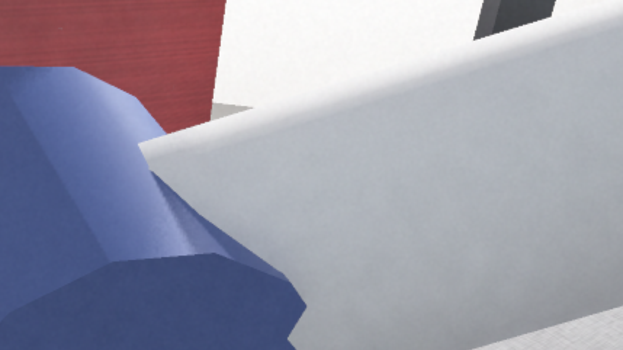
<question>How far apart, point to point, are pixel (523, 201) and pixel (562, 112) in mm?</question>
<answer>22 mm.</answer>
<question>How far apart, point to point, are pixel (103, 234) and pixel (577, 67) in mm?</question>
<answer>114 mm.</answer>
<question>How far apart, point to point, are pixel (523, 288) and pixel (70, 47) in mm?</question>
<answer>300 mm.</answer>
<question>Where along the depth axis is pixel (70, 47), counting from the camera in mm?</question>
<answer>476 mm.</answer>
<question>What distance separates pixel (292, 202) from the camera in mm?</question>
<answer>232 mm.</answer>
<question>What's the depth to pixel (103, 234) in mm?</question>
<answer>212 mm.</answer>
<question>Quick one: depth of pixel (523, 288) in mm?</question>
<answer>237 mm.</answer>
